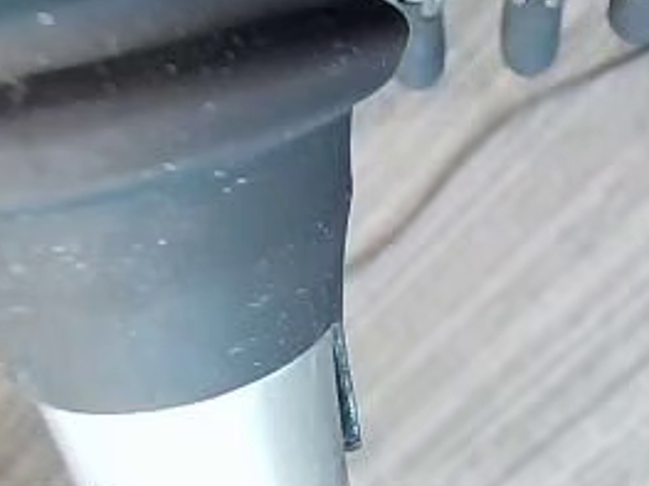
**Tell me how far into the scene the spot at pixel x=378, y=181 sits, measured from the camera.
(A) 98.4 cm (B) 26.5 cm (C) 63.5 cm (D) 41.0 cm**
(C) 63.5 cm

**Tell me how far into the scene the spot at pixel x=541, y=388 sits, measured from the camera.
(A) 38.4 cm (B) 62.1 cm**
(B) 62.1 cm

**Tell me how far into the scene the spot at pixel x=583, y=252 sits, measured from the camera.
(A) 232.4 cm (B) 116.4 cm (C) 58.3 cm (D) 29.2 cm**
(C) 58.3 cm

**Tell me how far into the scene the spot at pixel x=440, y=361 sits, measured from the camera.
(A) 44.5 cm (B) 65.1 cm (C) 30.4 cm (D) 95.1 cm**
(B) 65.1 cm

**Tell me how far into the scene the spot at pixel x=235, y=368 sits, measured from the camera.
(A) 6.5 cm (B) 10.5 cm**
(A) 6.5 cm

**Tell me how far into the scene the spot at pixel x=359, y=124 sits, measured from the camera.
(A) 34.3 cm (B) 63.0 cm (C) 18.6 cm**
(B) 63.0 cm

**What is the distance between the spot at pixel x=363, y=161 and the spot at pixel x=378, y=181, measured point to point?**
2.1 cm

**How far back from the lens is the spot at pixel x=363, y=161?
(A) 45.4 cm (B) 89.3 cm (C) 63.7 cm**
(C) 63.7 cm

